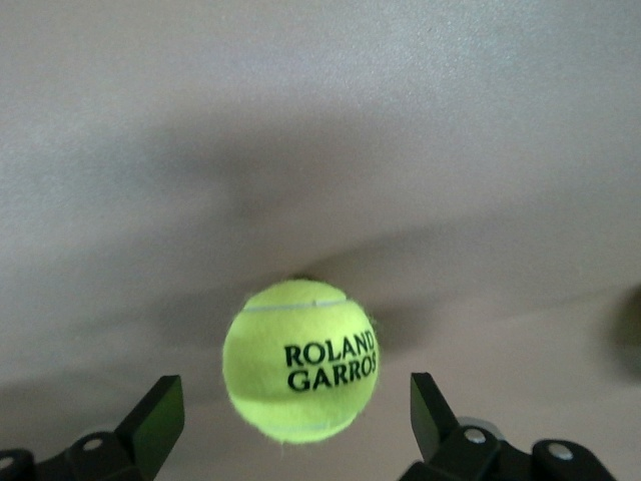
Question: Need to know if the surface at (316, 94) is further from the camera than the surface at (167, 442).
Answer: Yes

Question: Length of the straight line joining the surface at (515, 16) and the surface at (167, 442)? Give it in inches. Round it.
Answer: 8

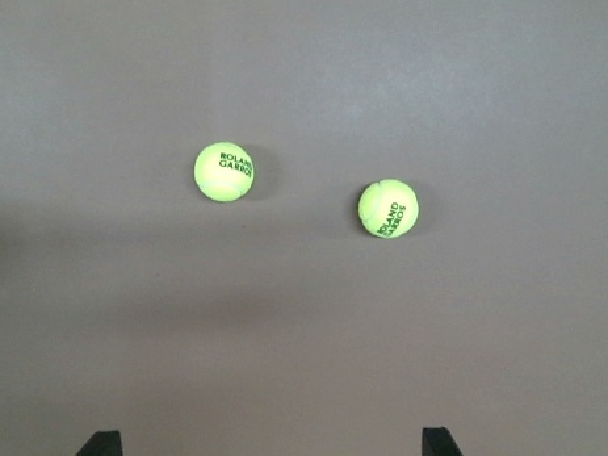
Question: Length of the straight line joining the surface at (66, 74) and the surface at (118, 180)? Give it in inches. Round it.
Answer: 5

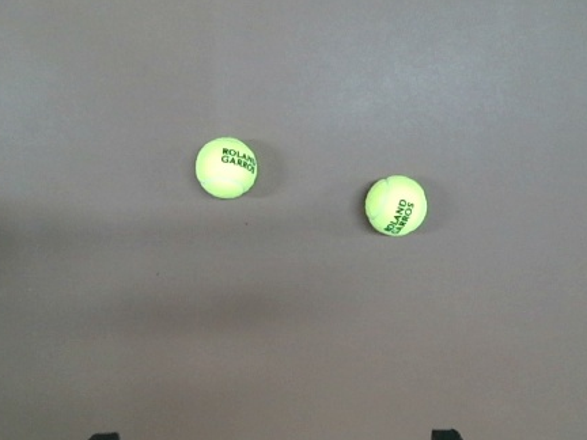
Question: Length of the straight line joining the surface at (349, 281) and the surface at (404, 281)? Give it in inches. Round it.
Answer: 3

